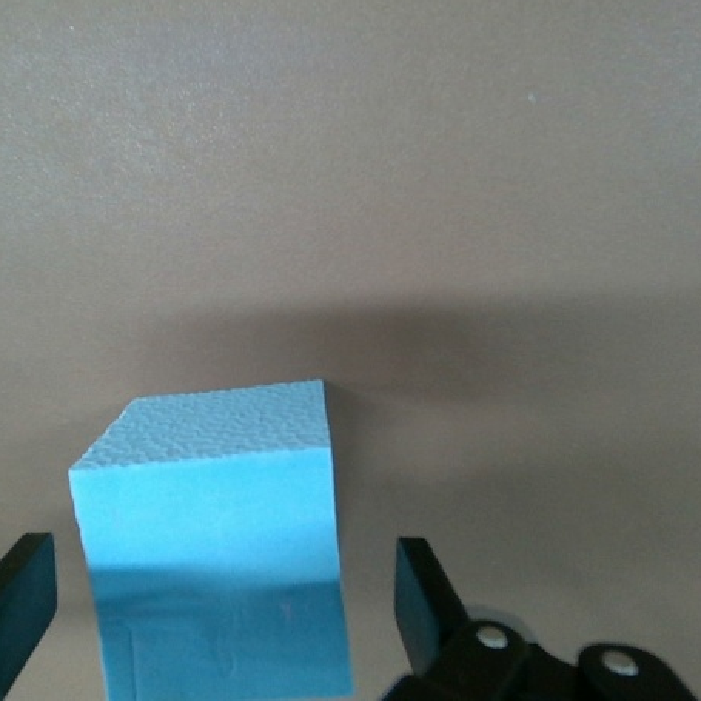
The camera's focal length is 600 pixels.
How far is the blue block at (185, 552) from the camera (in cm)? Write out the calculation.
Physical span ≈ 5.4 cm
Opposite edges: (87, 562), (337, 537)
Span in pixels = √((337 - 87)² + (562 - 537)²) = 251 px
Depth = focal length · physical span / span in pixels = 600 · 5.4 / 251 = 12.9 cm
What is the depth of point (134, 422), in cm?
16.0
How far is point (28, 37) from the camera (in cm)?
17.1
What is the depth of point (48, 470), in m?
0.193
